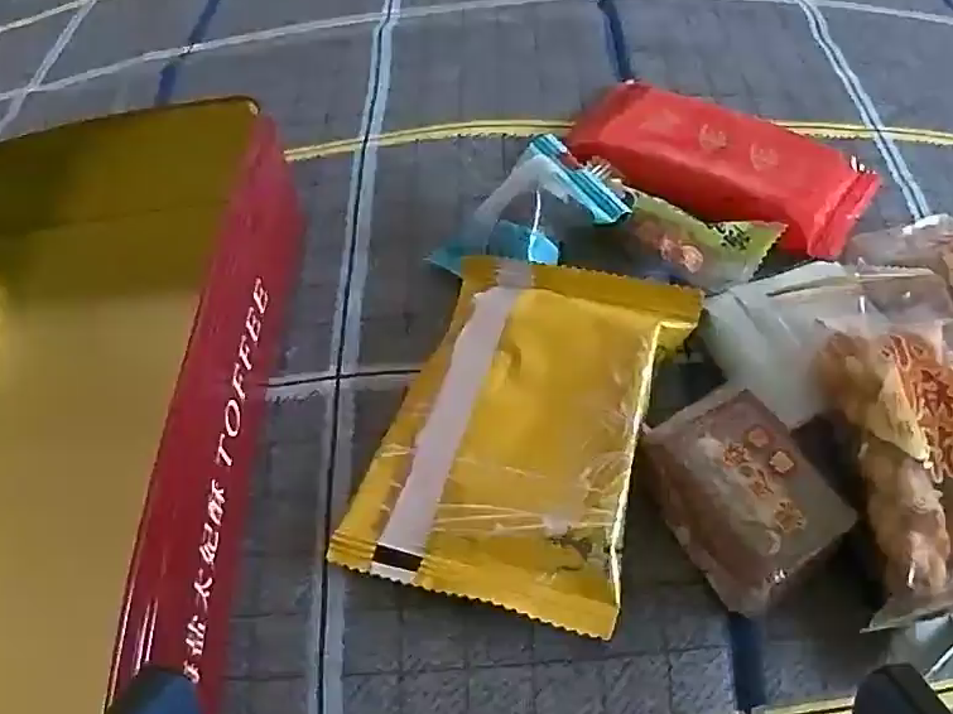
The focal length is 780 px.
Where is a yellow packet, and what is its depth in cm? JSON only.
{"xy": [492, 491], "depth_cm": 19.0}
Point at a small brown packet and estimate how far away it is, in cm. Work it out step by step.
Location: (737, 491)
Edge pixels: (675, 415), (802, 575)
Span in pixels = sqrt((802 - 675)^2 + (575 - 415)^2) = 204 px
True span: about 5.0 cm
Depth = focal length * true span / span in pixels = 780 * 5.0 / 204 = 19.1 cm
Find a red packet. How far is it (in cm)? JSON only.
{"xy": [723, 167], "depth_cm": 24.3}
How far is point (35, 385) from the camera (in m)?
0.23
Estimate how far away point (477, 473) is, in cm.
19.3
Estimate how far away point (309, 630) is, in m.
0.19
